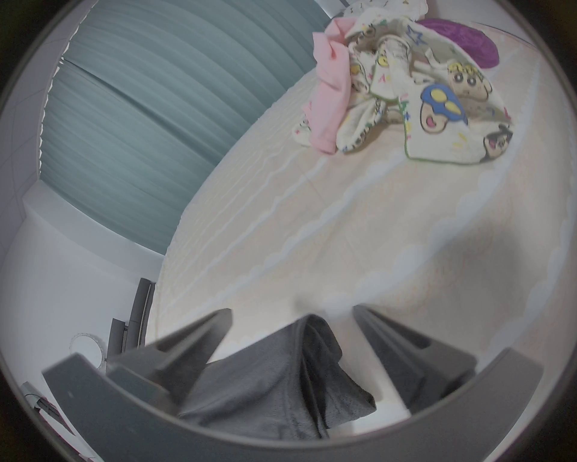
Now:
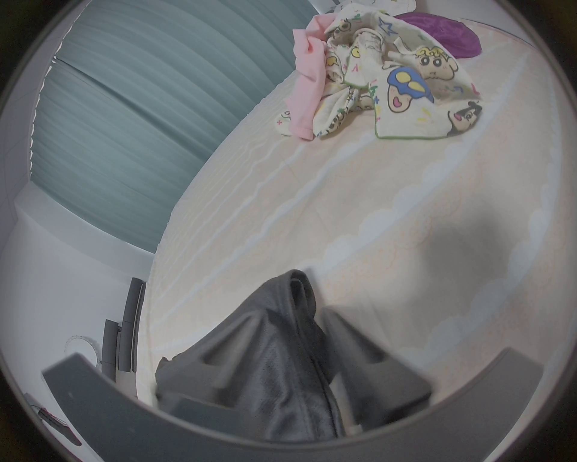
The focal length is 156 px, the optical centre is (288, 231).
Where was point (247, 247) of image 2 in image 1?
[267, 267]
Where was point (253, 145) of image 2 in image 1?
[267, 153]
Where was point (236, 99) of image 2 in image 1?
[246, 103]
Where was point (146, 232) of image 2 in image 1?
[156, 234]
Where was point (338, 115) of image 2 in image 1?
[365, 129]
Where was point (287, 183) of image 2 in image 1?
[309, 200]
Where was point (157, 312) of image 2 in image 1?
[167, 318]
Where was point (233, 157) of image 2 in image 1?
[246, 164]
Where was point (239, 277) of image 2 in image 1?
[259, 299]
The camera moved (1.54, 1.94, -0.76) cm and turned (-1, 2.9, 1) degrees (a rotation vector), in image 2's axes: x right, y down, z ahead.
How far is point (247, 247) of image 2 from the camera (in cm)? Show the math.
Same point in image 1: (267, 267)
Lens distortion: small
With the camera's turn undone = (267, 267) rotated by (1, -2.9, -1) degrees = (260, 265)
Shift in y = 265 - 247 = 18 px
Pixels from centre = 265 - 231 = 34 px
Depth = (focal length × move down - pixels from centre × move ahead) / shift = (156 × 1.94 - 34 × (-0.76)) / 18 = (302.64 - (-25.84)) / 18 = 328.48 / 18 = 18.2 cm
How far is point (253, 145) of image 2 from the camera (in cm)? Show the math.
Same point in image 1: (267, 153)
Lens distortion: too large to triangulate
Estimated depth ≈ 34.7 cm
